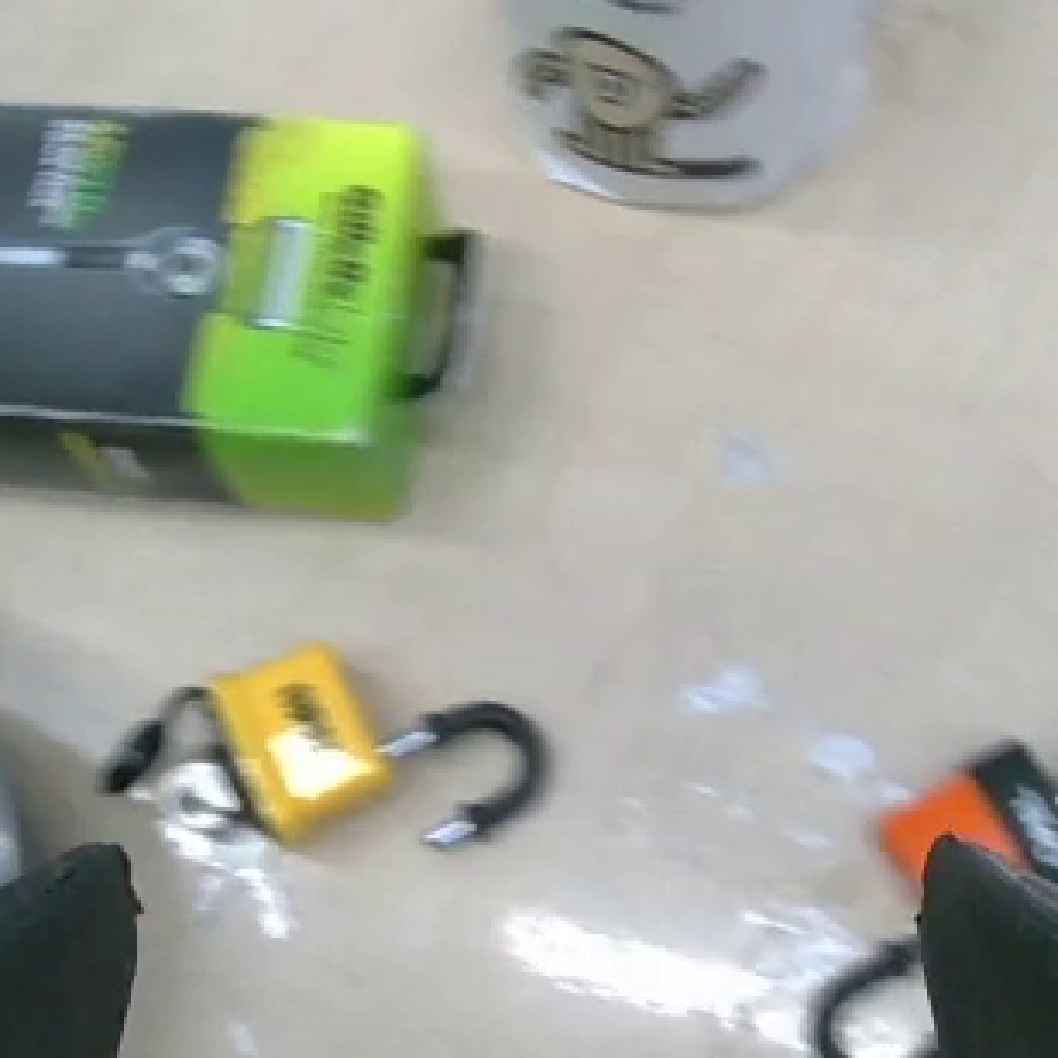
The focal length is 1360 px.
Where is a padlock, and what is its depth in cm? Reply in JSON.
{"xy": [290, 757], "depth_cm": 35.4}
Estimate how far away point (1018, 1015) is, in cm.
11.7
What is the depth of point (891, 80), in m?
0.419
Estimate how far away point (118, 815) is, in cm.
38.4
